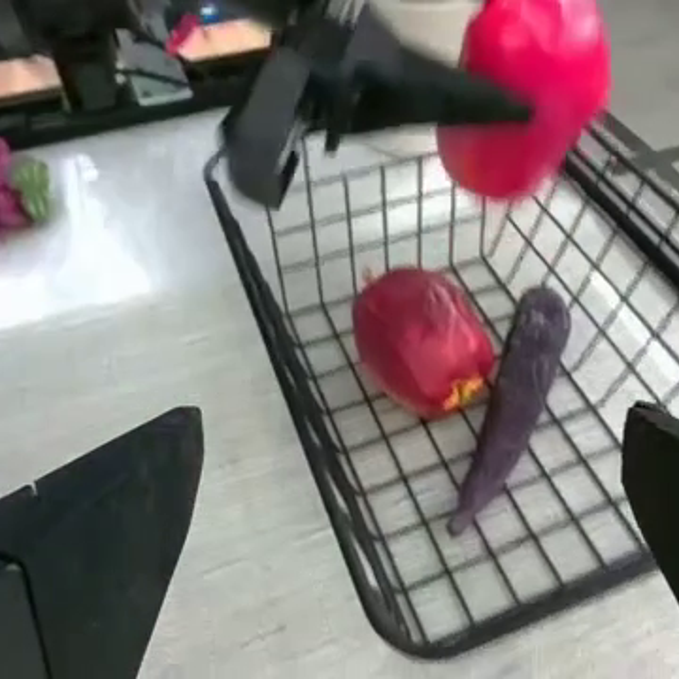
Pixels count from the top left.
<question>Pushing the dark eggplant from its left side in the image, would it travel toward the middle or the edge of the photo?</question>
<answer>the edge</answer>
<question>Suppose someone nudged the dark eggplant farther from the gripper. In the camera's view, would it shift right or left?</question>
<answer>right</answer>
